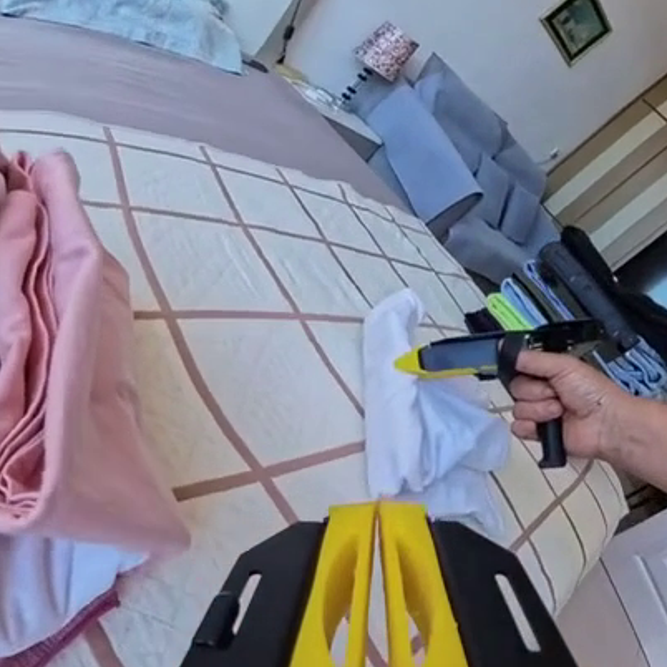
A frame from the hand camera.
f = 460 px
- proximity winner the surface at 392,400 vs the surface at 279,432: the surface at 279,432
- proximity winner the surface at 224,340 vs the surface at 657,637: the surface at 224,340
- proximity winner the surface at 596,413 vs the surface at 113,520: the surface at 113,520
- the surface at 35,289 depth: 212 mm
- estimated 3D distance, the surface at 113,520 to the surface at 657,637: 2643 mm
